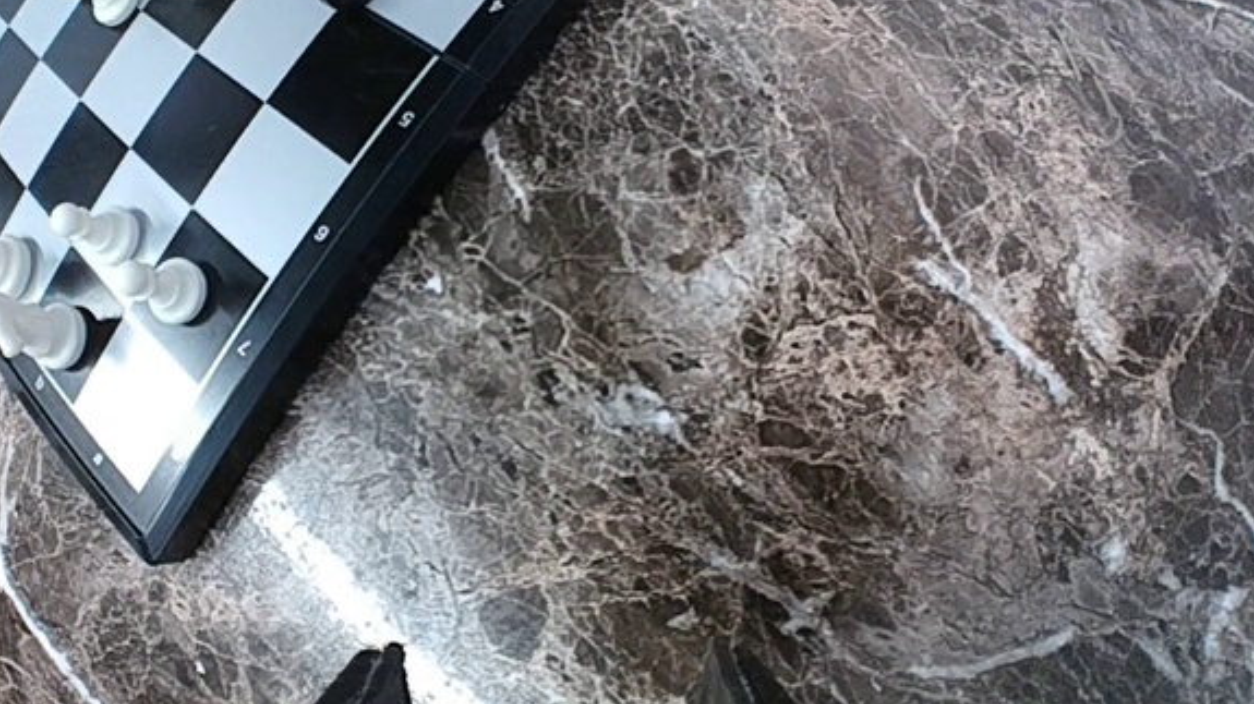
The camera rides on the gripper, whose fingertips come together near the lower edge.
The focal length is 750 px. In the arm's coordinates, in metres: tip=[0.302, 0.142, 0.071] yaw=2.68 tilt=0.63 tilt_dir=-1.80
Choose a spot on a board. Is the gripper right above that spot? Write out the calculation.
Board: pixel (273, 129)
Going straight down, the gripper lands at: (603, 593)
Offset right in the picture ≈ -0.076 m
Offset up in the picture ≈ 0.105 m
Picture right, in the arm's axes = (cos(yaw), sin(yaw)) = (cos(2.68), sin(2.68)) = (-0.895, 0.445)
Picture up, in the arm's axes = (-sin(yaw), cos(yaw)) = (-0.445, -0.895)
Move = offset right · picture right + offset up · picture up = -0.076 · (-0.895, 0.445) + 0.105 · (-0.445, -0.895) = (0.021, -0.128) m
New position = tip + move = (0.302, 0.142) + (0.021, -0.128) = (0.323, 0.014) m
Distance to move = √(0.021² + (-0.128)²) = 0.130 m
Lined up (within 0.02 m)? 0.130 ≥ 0.02, so no
